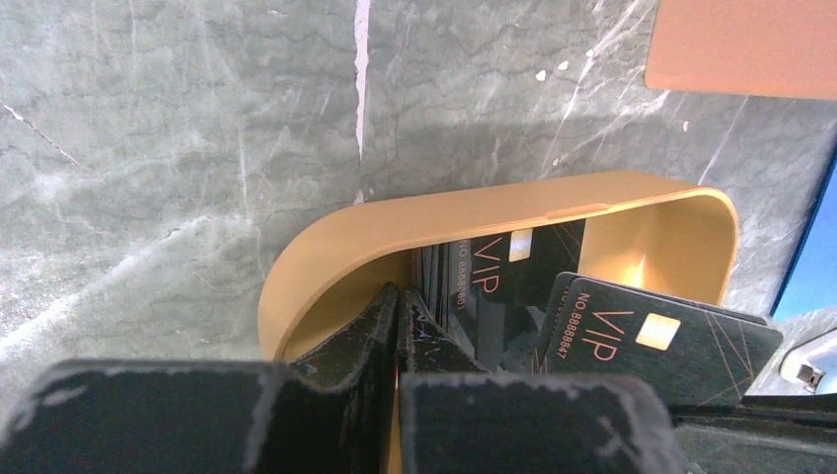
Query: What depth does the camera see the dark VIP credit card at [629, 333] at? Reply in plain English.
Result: It's roughly 12.5 centimetres from the lens.
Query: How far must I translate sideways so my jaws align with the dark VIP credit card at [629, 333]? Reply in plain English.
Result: 6.9 centimetres right, approximately.
